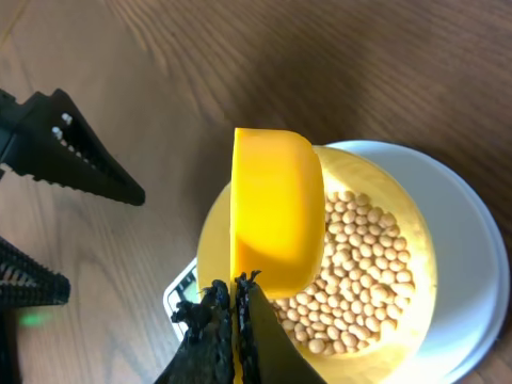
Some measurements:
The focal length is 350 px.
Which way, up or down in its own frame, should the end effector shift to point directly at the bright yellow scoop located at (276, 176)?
up
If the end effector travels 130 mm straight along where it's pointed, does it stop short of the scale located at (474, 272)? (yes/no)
no
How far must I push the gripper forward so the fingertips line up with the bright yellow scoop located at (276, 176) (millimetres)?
36
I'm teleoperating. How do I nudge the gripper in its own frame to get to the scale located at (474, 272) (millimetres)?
118 to the right, 31 down, 60 forward
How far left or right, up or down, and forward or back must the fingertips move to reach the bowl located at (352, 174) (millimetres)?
65 to the right, 5 up, 92 forward
